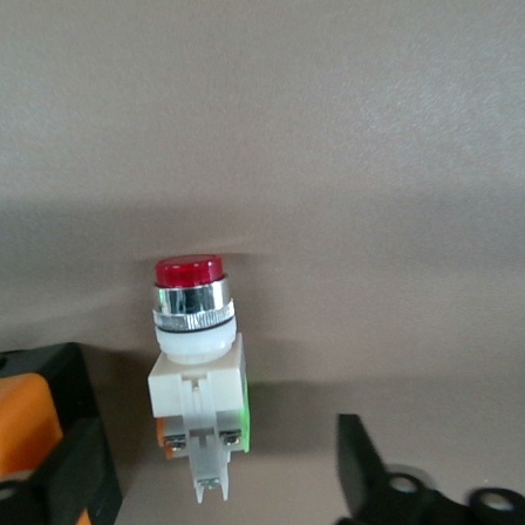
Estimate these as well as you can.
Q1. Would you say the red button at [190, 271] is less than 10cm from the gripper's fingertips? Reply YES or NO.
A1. YES

